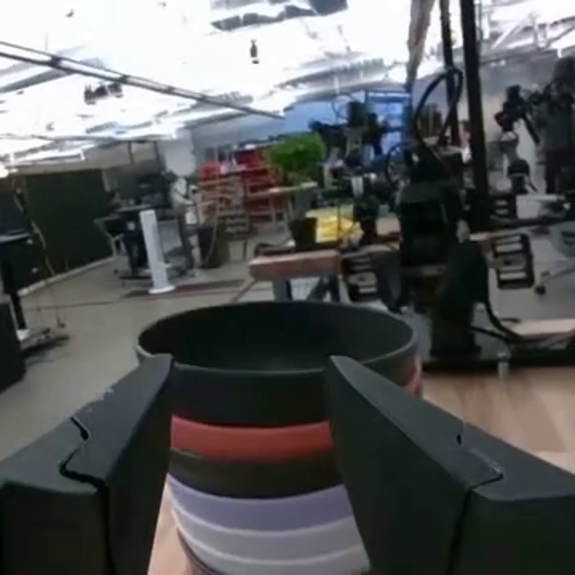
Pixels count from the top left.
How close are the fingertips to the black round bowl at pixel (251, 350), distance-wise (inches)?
9.0 inches.
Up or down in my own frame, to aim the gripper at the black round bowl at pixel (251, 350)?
Down.
